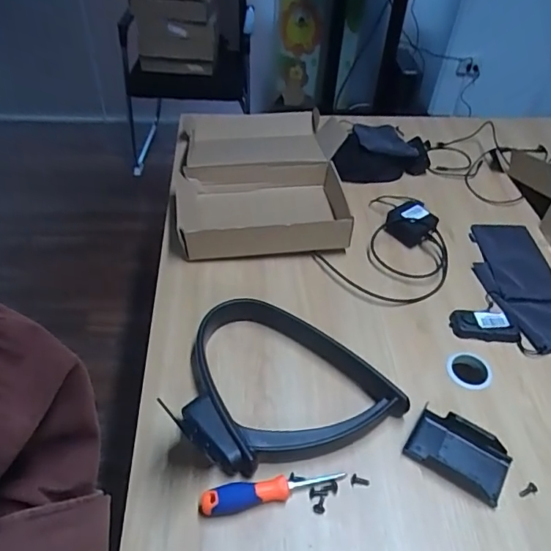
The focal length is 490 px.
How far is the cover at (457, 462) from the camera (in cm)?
65.9
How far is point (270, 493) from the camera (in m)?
0.591
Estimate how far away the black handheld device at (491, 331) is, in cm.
81.4
